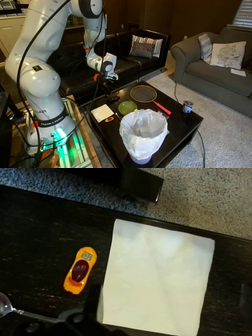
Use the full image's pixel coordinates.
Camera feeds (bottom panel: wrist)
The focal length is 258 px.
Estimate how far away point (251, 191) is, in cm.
84.8
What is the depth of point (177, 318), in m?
0.42
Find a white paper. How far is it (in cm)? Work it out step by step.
Location: (158, 278)
Endpoints: (143, 330), (163, 228)
Size in the image = sqrt((163 - 143)^2 + (330 - 228)^2) = 104 px
Real size: about 16.7 cm
Depth = focal length * real size / size in the image = 258 * 16.7 / 104 = 41.4 cm
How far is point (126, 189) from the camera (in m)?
0.68
